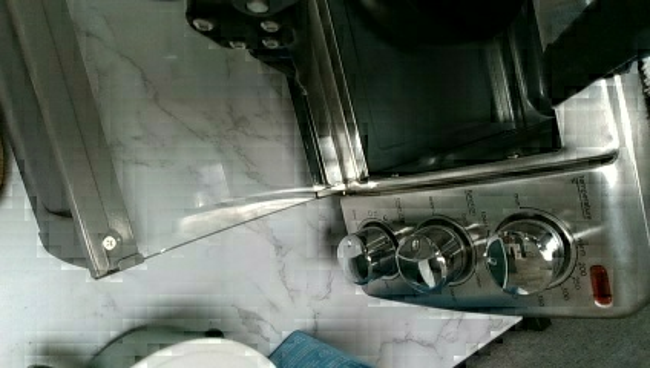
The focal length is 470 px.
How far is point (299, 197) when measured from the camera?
0.363m

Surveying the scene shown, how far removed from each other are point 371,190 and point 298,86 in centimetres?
8.8

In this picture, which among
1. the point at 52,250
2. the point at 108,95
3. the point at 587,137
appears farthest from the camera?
the point at 108,95

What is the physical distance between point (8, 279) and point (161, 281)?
8.3 centimetres

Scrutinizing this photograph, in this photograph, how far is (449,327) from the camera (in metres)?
0.451

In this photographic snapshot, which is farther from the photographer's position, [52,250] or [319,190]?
[319,190]

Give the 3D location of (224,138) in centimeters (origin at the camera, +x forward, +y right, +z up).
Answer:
(33.1, -7.5, 2.9)

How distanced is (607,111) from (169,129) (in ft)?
0.823

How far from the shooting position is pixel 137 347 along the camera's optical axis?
0.891 ft

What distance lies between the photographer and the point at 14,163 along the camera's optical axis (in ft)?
0.847

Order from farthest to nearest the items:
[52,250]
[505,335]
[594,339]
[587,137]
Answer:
[505,335] > [594,339] > [52,250] > [587,137]

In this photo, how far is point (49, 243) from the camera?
0.846 feet

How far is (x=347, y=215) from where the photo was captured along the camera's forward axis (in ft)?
1.122

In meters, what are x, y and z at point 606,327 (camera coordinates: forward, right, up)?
(0.460, 0.266, -0.143)

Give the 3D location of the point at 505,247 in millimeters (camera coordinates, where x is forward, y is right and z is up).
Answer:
(236, 86, -34)

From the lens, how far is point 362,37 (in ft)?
1.199

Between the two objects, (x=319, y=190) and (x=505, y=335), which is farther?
(x=505, y=335)

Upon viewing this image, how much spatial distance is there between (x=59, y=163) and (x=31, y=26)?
7.0 centimetres

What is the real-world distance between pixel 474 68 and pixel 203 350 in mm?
337

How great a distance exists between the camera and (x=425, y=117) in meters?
0.406

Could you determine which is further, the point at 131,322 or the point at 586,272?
the point at 131,322

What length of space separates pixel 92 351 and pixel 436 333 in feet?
0.950

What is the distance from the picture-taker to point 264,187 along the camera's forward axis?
13.64 inches
